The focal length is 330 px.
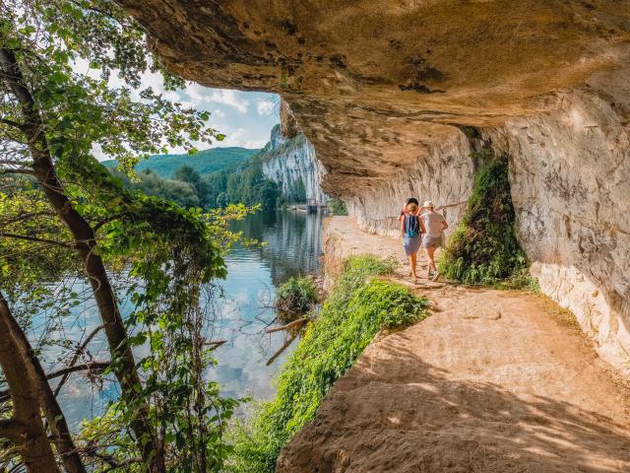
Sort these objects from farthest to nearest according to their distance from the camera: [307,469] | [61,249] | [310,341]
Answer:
[310,341] > [61,249] > [307,469]

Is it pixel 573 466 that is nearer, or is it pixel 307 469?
pixel 573 466

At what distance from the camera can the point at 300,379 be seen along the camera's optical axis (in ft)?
18.6

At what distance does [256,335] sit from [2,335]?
1031cm

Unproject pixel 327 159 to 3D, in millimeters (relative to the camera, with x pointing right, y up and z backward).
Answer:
(432, 2713, -11609)

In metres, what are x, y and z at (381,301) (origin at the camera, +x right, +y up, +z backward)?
(1.08, -1.04, -5.35)

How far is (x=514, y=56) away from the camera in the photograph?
3.21 m

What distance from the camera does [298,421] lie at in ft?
15.4

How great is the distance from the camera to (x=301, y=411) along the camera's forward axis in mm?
4867

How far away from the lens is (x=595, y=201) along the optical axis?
12.9 feet

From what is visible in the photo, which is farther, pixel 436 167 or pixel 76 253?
pixel 436 167

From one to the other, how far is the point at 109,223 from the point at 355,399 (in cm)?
288

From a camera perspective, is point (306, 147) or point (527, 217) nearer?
point (527, 217)

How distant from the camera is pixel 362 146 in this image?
9.58 m

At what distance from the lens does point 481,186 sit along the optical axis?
21.7ft

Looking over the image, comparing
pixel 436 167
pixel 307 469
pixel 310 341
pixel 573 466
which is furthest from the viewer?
pixel 436 167

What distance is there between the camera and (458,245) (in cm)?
655

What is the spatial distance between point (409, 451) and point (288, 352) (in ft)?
30.1

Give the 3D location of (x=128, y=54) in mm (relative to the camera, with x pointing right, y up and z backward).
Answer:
(-2492, 2427, -4418)

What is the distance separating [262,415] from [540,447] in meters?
4.97

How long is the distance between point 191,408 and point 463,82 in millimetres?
4644

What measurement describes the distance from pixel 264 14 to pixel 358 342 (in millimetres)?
4201

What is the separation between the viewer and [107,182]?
2668 millimetres
